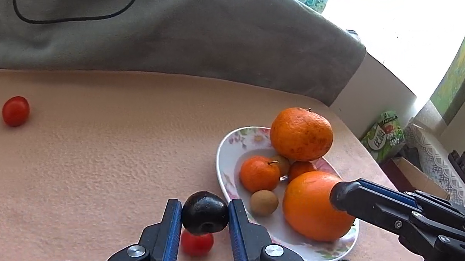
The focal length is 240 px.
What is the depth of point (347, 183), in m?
0.137
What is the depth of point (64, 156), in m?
0.193
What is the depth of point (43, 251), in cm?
12.8
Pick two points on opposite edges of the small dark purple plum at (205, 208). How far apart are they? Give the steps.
Physical size ≈ 2.3 cm
Endpoints: (205, 191), (205, 234)
Size in the image = 234 - 191 = 43 px
